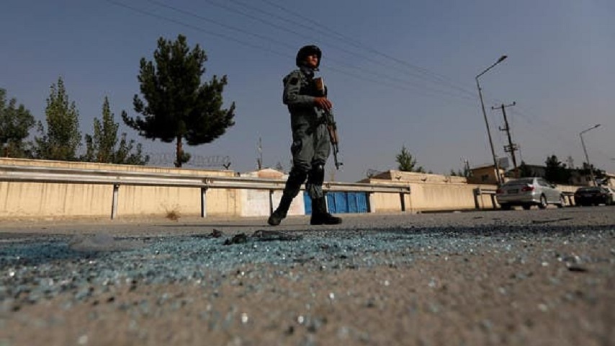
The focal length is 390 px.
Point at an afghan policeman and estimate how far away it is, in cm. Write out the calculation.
Location: (306, 139)
Edges: (306, 45), (312, 224)
Span in pixels = √((312 − 306)² + (224 − 45)²) = 179 px
Physical span ≈ 167.6 cm
Distance from the camera = focal length × physical span ÷ span in pixels = 390 × 167.6 ÷ 179 = 365.2 cm
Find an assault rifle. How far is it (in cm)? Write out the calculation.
Location: (328, 120)
Edges: (317, 77), (338, 169)
Span in pixels = √((338 − 317)² + (169 − 77)²) = 94 px
Physical span ≈ 90.3 cm
Distance from the camera = focal length × physical span ÷ span in pixels = 390 × 90.3 ÷ 94 = 374.6 cm
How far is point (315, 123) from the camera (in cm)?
361.6
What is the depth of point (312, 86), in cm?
370.8
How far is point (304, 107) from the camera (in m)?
3.597
